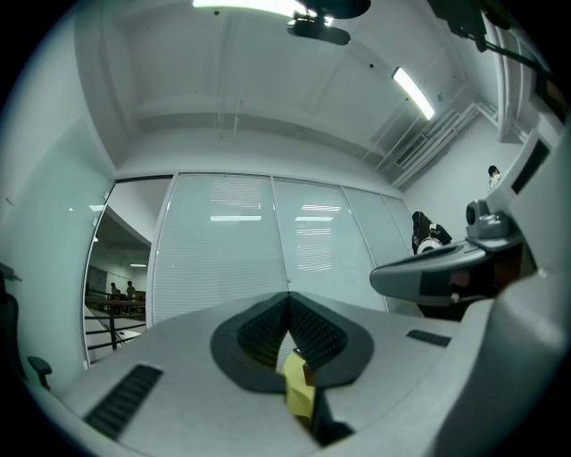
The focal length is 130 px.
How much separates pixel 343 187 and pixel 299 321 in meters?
2.178

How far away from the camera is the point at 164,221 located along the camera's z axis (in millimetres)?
925

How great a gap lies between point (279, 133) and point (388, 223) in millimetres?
2405

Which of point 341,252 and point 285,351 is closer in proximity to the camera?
point 285,351

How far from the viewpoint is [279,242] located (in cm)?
116.2

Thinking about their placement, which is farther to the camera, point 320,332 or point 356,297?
point 356,297

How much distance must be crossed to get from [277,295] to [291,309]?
1.6 cm

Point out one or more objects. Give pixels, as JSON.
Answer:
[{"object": "yellow-green cloth", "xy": [299, 395]}]

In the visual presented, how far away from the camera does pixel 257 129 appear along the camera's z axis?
1.966 meters

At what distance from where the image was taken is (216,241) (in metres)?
1.001

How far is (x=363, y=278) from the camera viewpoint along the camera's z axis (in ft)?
3.990

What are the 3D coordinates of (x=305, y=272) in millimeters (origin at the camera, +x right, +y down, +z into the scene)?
(168, 377, 1084)

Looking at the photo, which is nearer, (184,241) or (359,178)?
(184,241)

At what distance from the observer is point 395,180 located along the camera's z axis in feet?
8.912

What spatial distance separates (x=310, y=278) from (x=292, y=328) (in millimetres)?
1050

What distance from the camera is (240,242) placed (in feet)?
3.470

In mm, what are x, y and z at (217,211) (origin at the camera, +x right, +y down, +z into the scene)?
(-615, -141, 1132)

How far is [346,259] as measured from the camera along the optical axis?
127.3cm
